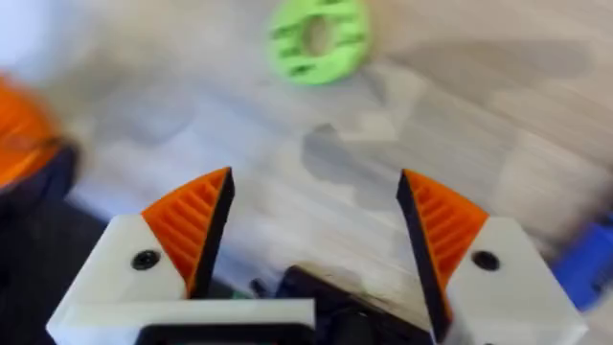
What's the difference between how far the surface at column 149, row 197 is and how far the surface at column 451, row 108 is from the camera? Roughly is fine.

10cm

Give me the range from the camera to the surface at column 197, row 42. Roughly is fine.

37cm

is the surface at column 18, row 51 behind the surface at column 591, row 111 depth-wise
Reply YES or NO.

YES

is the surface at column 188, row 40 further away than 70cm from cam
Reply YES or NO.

NO

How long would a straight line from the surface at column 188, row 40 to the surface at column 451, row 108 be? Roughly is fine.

27cm

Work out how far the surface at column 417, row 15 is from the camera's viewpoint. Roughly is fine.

31cm

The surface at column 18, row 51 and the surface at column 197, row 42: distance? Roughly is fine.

24cm

